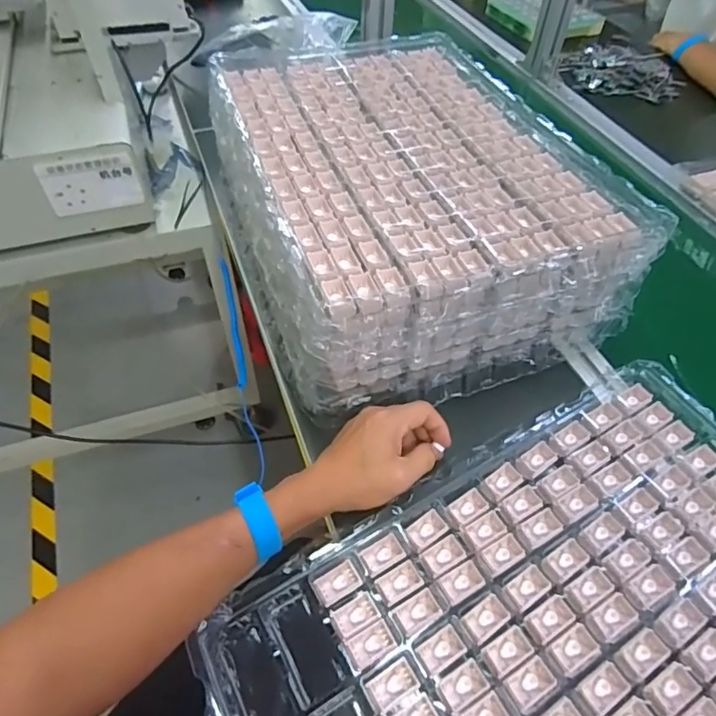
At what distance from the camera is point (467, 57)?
28.24 inches

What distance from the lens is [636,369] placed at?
1.710ft

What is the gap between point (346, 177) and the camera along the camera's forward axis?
0.543m

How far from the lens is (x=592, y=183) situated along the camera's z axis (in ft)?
1.763

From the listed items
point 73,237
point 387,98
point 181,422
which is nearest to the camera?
point 387,98

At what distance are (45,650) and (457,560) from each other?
28.8 centimetres

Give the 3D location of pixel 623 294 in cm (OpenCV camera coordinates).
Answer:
(27.2, -6.5, 52.7)

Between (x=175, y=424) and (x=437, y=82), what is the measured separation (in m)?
0.928

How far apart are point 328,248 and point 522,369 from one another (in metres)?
0.234

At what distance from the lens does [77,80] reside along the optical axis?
79.6 cm

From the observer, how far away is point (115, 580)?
323 millimetres

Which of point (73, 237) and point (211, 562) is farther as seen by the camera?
point (73, 237)

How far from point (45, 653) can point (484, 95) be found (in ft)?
2.357

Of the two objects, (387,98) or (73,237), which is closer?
(387,98)

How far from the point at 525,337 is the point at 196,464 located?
1.051 metres

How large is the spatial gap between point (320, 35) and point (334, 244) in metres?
0.660

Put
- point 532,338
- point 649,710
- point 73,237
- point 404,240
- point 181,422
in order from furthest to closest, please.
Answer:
point 181,422
point 73,237
point 532,338
point 404,240
point 649,710

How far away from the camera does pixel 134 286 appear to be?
1434mm

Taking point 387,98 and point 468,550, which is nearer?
point 468,550

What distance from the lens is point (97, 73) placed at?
72.9cm

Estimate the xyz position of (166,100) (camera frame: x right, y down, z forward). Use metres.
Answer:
(-0.380, -0.510, 1.019)

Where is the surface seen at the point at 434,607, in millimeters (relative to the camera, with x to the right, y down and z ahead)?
(60, 195, 402)

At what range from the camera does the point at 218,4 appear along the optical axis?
1.254m
